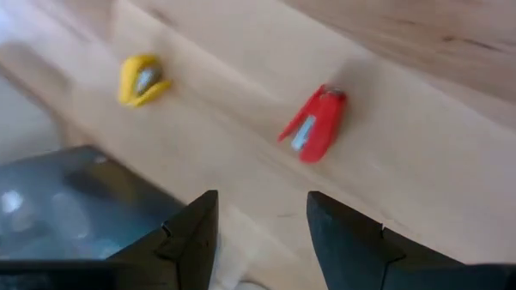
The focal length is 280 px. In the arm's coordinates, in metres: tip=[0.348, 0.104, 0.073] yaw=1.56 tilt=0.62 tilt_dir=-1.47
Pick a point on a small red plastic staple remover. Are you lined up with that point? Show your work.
Small red plastic staple remover: at (318, 116)
Where the gripper would land, going straight down: (318, 162)
Gap right in the image ≈ -0.003 m
Gap up in the image ≈ 0.024 m
Image right, in the arm's axes = (cos(yaw), sin(yaw)) = (cos(1.56), sin(1.56)) = (0.011, 1.000)
Image up, in the arm's axes = (-sin(yaw), cos(yaw)) = (-1.000, 0.011)
Move = gap right × image right + gap up × image up = -0.003 × (0.011, 1.000) + 0.024 × (-1.000, 0.011) = (-0.024, -0.003) m
New position = tip + move = (0.348, 0.104) + (-0.024, -0.003) = (0.324, 0.101) m
Distance to move = √((-0.024)² + (-0.003)²) = 0.024 m
Lined up (within 0.02 m)? 0.024 ≥ 0.02, so no
